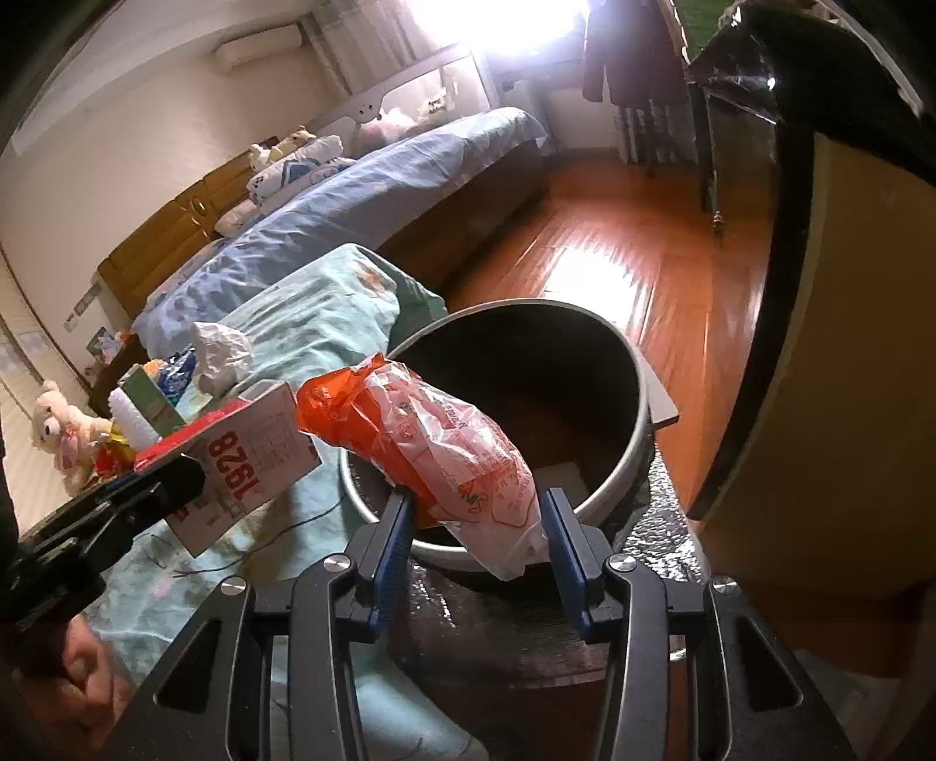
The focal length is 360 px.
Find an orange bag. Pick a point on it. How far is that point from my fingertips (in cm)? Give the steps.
Where the fingertips would meet: pixel (478, 501), depth ≈ 12.9 cm
Orange bag: pixel (433, 445), depth ≈ 11.1 cm
Forward = object depth − fingertip depth = 11.1 − 12.9 = -1.8 cm
Right of the fingertips ≈ -1.4 cm
Down from the fingertips ≈ -2.3 cm
Straight-line distance = √(forward² + right² + down²) = √((-1.8)² + (-1.4)² + (-2.3)²) = 3.2 cm
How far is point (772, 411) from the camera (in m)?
0.182
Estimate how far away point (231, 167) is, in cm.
185.9
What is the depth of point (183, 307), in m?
0.560
